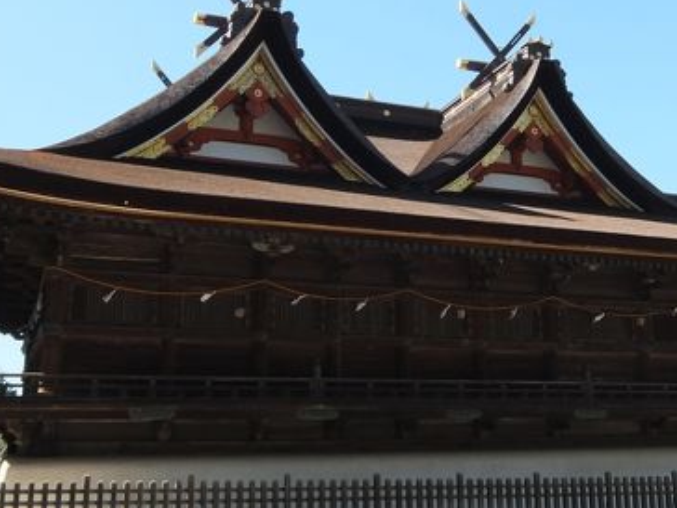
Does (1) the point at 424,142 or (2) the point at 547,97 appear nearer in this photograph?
(2) the point at 547,97

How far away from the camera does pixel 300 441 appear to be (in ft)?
52.4

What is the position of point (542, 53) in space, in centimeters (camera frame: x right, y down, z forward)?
(471, -464, 2081)

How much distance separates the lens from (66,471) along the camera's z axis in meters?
14.2

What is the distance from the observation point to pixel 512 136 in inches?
788

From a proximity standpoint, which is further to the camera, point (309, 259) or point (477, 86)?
point (477, 86)

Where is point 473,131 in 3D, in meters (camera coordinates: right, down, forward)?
(3.07, -2.79, 20.62)

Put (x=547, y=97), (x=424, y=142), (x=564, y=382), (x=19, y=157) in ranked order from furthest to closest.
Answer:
(x=424, y=142), (x=547, y=97), (x=564, y=382), (x=19, y=157)

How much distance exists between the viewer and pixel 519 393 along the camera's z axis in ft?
55.2

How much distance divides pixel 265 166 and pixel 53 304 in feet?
17.5

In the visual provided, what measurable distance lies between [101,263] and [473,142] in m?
8.67

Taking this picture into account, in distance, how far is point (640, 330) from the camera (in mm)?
18799

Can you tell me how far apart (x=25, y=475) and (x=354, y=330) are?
19.2ft

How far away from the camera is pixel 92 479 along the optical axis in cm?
1439

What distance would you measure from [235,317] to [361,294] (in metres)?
2.27

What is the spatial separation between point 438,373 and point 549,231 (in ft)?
11.6

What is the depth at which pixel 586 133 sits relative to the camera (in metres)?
20.4

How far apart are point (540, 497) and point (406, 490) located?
2.49 m

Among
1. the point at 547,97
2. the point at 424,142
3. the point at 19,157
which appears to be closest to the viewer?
the point at 19,157

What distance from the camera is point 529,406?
53.2 feet

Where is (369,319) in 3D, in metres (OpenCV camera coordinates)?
(0.56, 1.17, 16.62)

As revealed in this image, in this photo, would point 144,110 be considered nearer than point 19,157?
No

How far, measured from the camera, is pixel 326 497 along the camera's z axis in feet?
46.0
